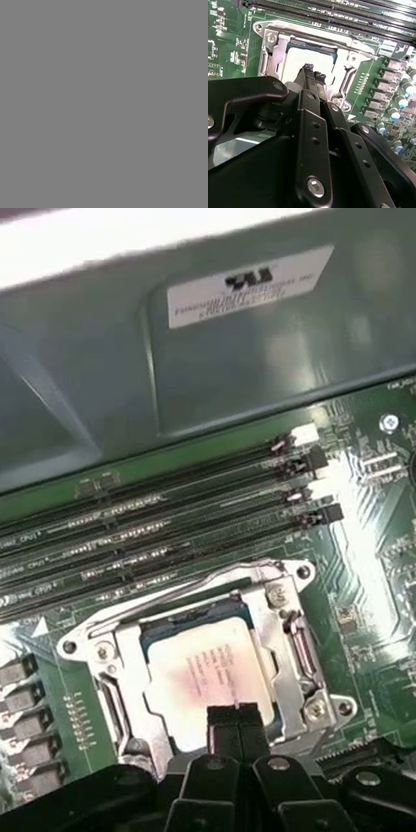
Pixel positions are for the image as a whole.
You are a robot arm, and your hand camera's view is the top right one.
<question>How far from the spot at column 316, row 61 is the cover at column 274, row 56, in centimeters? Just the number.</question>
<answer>4</answer>
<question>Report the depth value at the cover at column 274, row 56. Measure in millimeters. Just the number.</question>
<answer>179</answer>
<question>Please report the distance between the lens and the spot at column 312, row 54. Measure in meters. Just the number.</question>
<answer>0.18</answer>
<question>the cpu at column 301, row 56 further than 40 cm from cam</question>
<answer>No.</answer>
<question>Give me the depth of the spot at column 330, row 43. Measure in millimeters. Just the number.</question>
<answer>178</answer>
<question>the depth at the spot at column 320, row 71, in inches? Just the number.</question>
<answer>7</answer>
